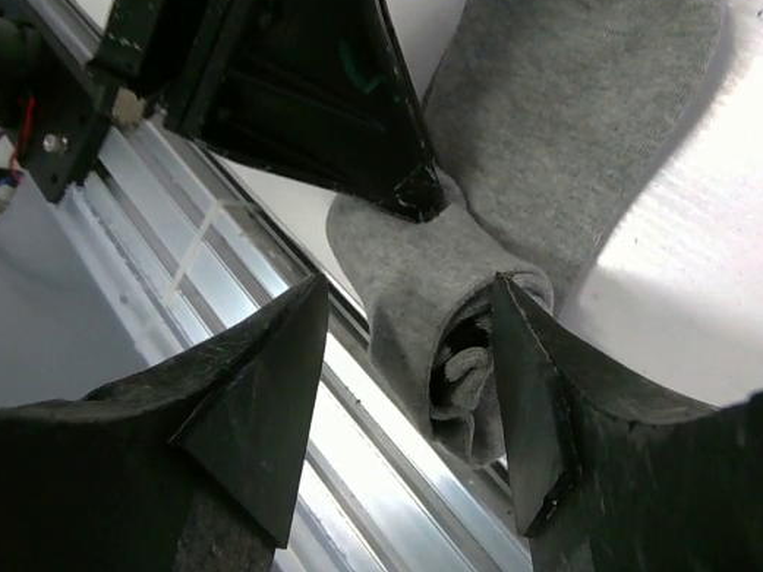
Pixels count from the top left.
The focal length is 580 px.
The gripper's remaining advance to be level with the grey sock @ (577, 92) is 7 centimeters.
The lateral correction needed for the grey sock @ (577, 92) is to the right.
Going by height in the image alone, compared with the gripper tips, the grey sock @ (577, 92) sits higher.
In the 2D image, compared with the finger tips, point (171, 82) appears higher.
